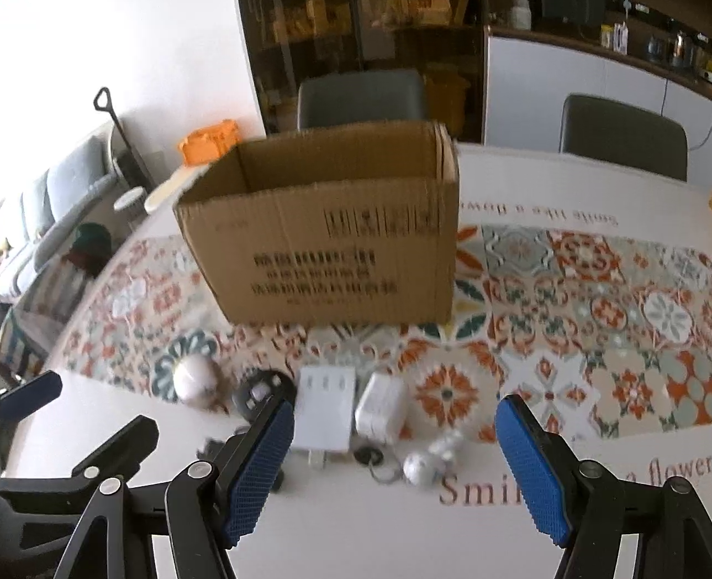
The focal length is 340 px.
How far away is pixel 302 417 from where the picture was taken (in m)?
0.255

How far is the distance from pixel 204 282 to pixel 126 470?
34.9cm

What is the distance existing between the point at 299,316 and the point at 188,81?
180.1cm

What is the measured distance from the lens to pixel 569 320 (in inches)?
11.66

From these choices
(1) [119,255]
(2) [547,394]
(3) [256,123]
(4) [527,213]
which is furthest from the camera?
(3) [256,123]

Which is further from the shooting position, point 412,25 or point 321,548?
point 412,25

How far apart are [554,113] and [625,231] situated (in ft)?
2.347

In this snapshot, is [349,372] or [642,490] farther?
[349,372]

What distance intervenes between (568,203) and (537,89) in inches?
26.08

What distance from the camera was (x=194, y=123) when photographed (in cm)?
159.1

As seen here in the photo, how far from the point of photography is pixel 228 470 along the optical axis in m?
0.073

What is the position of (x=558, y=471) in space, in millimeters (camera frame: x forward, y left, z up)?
(64, -48, -44)

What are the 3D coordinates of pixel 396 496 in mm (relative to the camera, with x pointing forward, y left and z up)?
(214, -26, -150)

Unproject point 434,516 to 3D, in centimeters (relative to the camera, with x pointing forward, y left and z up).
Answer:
(19.8, -5.2, -16.1)

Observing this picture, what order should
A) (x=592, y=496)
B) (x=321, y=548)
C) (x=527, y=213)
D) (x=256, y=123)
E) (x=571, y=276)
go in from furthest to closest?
(x=256, y=123) → (x=527, y=213) → (x=571, y=276) → (x=321, y=548) → (x=592, y=496)

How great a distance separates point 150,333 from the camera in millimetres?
375

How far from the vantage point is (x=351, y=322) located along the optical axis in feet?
1.067

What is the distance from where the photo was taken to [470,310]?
12.83 inches

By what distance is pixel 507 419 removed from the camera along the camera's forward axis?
95 millimetres

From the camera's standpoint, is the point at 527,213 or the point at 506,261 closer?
the point at 506,261

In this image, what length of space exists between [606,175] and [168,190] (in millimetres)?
1635

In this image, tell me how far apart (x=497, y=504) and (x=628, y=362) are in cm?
19.2

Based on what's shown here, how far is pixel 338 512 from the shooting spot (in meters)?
0.211
